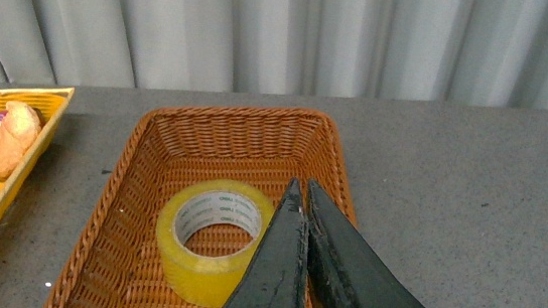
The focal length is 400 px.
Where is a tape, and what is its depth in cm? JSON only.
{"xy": [203, 280], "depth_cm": 32.5}
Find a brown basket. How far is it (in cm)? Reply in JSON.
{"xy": [110, 289], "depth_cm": 35.2}
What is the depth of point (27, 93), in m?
0.566
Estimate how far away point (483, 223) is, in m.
0.447
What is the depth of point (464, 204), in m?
0.471
